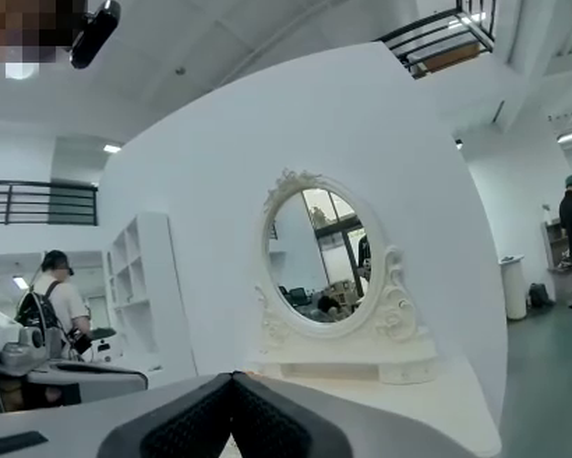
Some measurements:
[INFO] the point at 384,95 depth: 82.1 cm
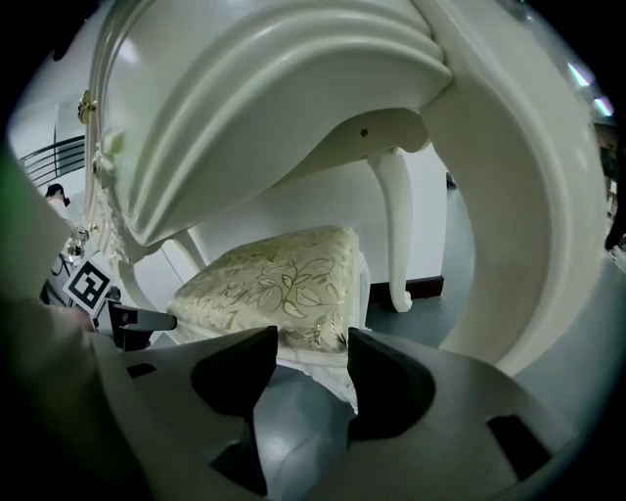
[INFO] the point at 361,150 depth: 26.3 cm
